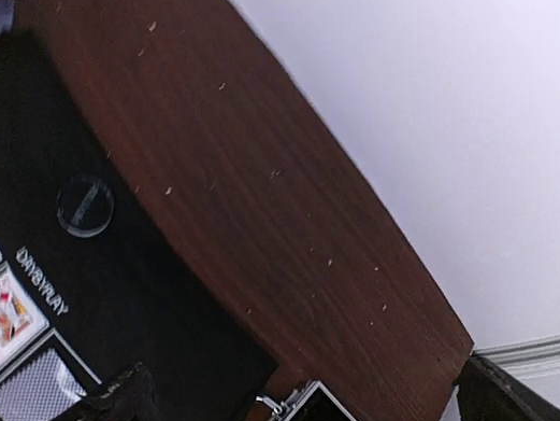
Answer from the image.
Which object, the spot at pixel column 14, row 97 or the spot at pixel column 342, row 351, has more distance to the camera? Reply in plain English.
Given the spot at pixel column 14, row 97 and the spot at pixel column 342, row 351, the farther one from the lens is the spot at pixel column 342, row 351.
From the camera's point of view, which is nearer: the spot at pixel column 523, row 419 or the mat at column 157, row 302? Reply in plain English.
Between the spot at pixel column 523, row 419 and the mat at column 157, row 302, the one that comes first in depth is the spot at pixel column 523, row 419.
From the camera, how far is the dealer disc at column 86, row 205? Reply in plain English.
Seen from the camera, the dealer disc at column 86, row 205 lies at a depth of 335 mm.
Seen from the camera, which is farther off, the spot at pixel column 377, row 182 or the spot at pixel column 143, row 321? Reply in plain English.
Looking at the spot at pixel column 377, row 182 and the spot at pixel column 143, row 321, the one further back is the spot at pixel column 377, row 182.
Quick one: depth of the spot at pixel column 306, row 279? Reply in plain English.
The estimated depth of the spot at pixel column 306, row 279 from the camera is 451 mm.
